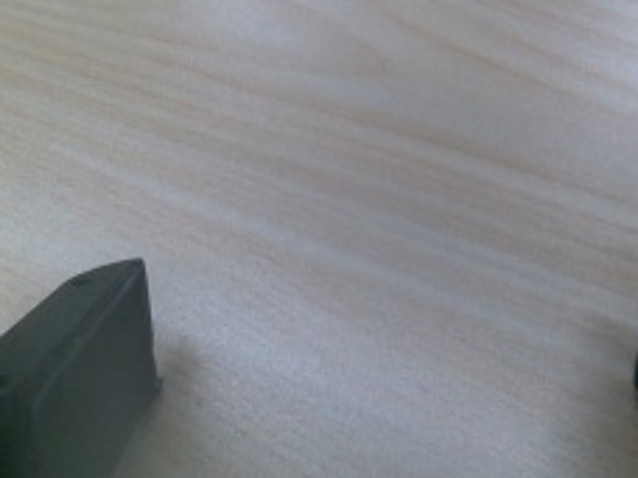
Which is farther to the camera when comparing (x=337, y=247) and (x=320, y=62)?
(x=320, y=62)

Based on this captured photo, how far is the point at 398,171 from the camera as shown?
0.120 meters

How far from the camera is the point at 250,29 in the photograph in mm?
141

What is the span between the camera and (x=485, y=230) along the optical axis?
4.42 inches

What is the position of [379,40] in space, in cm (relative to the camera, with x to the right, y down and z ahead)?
(1.4, -4.5, 13.8)

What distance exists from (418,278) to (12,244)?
0.247ft

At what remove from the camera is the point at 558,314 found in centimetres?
10.3

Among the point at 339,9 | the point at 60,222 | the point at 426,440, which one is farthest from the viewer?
the point at 339,9

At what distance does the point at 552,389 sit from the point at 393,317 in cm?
2.9

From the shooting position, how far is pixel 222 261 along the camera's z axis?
0.365ft

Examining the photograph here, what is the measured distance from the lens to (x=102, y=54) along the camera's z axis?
0.458ft

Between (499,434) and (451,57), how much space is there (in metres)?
0.082

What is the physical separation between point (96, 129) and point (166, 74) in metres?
0.020

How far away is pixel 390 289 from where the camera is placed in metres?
0.107

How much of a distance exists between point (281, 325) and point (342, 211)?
1.01 inches

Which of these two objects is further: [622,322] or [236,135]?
[236,135]

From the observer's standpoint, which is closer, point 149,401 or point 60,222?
point 149,401

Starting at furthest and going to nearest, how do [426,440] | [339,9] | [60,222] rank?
[339,9]
[60,222]
[426,440]

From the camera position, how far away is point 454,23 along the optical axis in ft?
0.458

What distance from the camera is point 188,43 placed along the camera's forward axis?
14.0 cm

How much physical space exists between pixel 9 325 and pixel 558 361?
0.094 m

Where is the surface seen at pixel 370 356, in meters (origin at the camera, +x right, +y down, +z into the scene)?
(0.009, 0.020, 0.101)

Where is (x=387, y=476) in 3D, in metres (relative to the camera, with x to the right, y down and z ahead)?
(0.011, 0.036, 0.092)
